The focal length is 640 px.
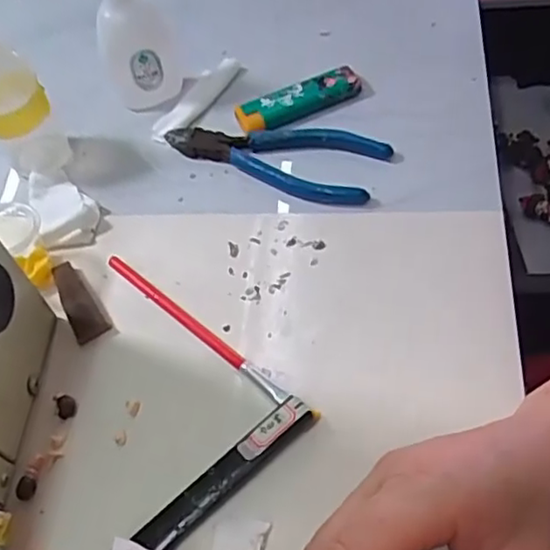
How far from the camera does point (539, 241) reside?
677mm

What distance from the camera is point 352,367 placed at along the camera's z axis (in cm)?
30.4

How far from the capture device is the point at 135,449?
0.291m

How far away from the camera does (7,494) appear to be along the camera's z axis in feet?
0.922

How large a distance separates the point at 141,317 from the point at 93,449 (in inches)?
2.83

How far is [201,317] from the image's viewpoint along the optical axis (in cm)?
32.7

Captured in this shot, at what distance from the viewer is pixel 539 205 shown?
27.04 inches

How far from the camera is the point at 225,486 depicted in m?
0.265

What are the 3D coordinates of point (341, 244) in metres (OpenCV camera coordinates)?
(0.036, -0.016, 0.347)

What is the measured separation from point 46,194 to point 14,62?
0.232 ft

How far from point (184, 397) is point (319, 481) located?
77 mm

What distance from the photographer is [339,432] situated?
28.5 centimetres

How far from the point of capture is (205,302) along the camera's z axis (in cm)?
33.3

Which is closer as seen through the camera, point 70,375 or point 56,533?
point 56,533

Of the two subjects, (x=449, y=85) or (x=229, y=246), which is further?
(x=449, y=85)

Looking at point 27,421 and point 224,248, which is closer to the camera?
point 27,421

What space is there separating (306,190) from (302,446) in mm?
150

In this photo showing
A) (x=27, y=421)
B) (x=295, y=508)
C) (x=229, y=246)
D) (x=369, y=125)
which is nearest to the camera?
(x=295, y=508)

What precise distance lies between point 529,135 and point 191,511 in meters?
0.645

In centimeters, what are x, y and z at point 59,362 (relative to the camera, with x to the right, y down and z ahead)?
(-10.9, 4.5, 32.4)

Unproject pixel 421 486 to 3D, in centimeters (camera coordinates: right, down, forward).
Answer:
(4.5, 6.5, 18.7)

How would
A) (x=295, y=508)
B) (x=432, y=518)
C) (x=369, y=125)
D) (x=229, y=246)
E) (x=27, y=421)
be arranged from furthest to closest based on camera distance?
1. (x=369, y=125)
2. (x=229, y=246)
3. (x=27, y=421)
4. (x=295, y=508)
5. (x=432, y=518)

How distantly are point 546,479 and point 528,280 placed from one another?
14.13 inches
